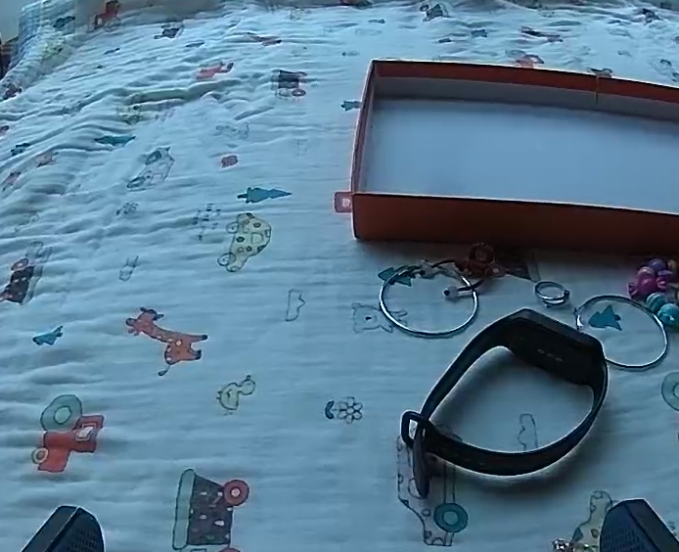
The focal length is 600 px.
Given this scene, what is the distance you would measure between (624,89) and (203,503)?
1.430 ft

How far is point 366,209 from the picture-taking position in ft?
1.061

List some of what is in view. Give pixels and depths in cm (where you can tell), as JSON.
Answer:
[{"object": "empty orange tray", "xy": [584, 224], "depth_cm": 31.2}, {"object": "black wristband", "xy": [506, 406], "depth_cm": 25.0}, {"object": "small ring", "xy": [552, 293]}]

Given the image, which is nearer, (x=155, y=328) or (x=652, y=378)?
(x=652, y=378)

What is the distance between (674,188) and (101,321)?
1.229ft

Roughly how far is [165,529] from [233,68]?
42.4cm

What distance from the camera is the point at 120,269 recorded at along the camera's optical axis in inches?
13.08

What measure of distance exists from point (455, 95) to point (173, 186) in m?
0.230

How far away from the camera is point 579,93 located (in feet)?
1.467

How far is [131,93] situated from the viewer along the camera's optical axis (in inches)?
19.62

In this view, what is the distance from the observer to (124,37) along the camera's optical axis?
59.7 cm

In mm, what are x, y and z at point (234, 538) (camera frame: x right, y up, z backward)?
(-40, -99, -210)

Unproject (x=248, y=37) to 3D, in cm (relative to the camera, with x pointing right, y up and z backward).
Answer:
(-9.1, 23.9, -56.5)

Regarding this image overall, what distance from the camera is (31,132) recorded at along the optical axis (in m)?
0.470

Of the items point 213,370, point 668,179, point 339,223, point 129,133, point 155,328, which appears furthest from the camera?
point 129,133

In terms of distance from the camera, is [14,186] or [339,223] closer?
[339,223]

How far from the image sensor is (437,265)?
0.315m

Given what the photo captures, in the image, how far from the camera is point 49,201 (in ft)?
1.289
